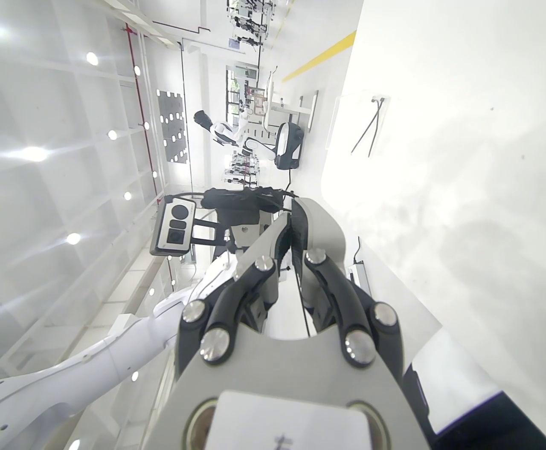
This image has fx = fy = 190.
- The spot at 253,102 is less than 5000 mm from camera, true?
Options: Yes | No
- Yes
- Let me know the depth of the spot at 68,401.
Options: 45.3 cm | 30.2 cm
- 30.2 cm
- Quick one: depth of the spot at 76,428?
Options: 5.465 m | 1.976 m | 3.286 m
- 3.286 m
